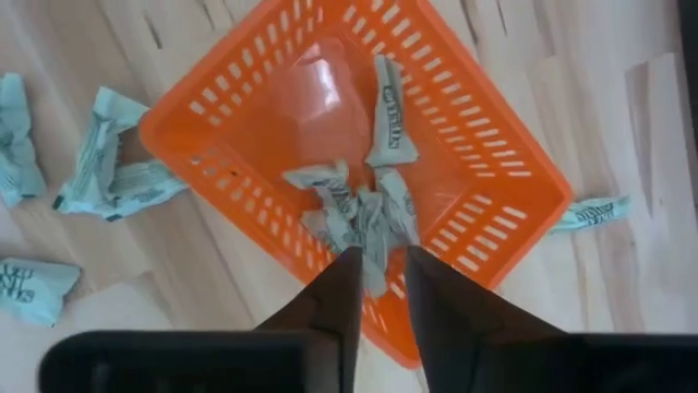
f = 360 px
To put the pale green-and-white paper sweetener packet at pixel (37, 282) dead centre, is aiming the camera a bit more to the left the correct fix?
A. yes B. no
A
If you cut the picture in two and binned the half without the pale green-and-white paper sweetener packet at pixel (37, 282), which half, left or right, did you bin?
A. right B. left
A
